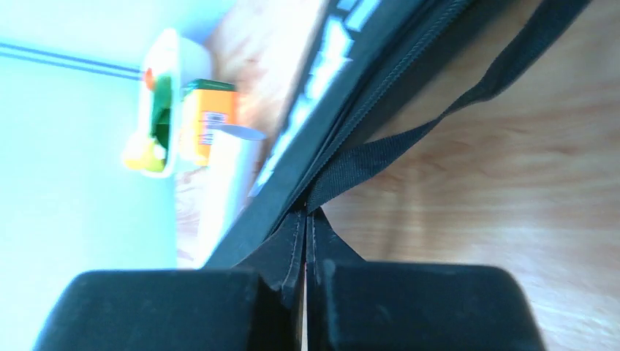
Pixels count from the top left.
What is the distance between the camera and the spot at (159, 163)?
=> 70.3 cm
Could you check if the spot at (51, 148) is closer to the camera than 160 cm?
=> yes
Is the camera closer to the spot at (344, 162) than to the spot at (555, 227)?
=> yes
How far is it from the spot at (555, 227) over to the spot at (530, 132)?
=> 5.5 cm
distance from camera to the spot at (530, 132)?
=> 17.9 cm
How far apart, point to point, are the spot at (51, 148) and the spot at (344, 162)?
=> 84.2 cm
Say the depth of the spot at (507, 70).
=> 18.3 cm
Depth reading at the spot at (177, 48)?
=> 53.4 cm
